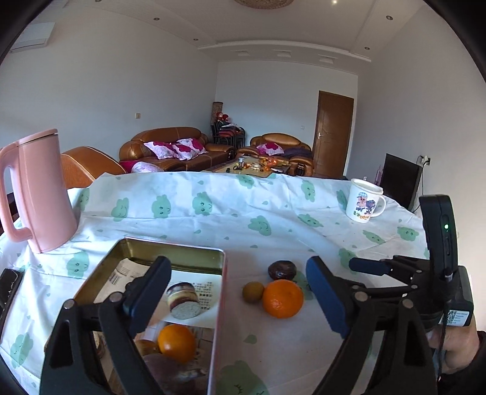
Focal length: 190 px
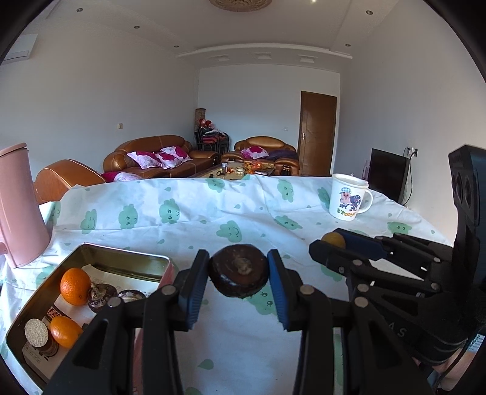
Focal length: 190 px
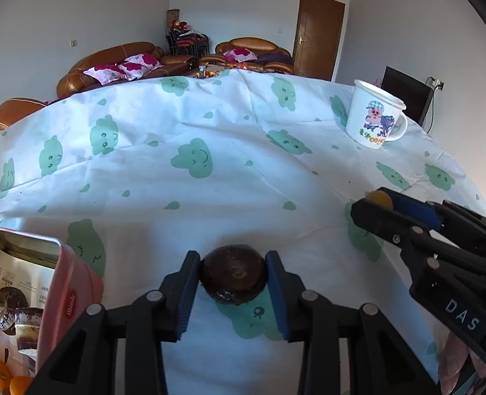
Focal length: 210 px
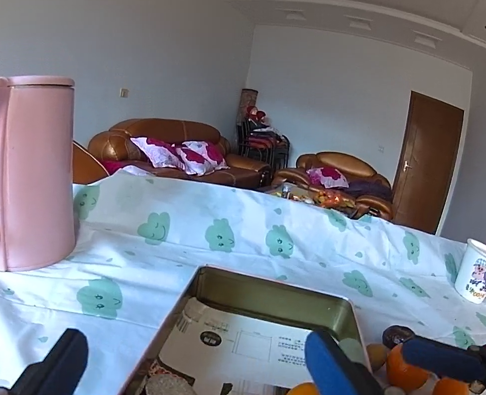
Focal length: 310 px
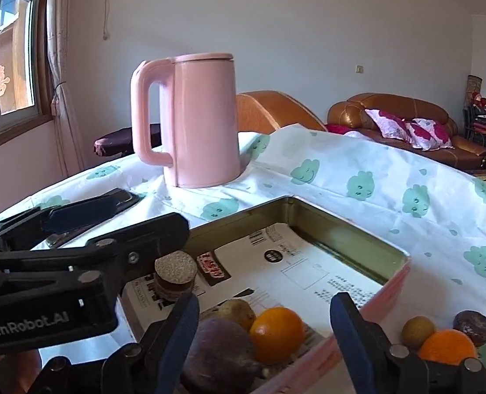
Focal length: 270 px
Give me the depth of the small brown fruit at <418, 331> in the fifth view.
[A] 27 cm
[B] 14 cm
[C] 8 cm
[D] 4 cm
[B]

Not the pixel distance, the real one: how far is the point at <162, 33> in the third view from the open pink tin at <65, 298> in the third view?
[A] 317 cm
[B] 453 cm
[B]

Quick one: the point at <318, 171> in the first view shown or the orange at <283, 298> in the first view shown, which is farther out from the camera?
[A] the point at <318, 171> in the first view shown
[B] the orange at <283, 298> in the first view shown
[A]

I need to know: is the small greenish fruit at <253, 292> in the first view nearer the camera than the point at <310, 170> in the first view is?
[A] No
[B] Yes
[B]

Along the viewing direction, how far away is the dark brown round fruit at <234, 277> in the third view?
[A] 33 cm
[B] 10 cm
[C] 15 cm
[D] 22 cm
[B]

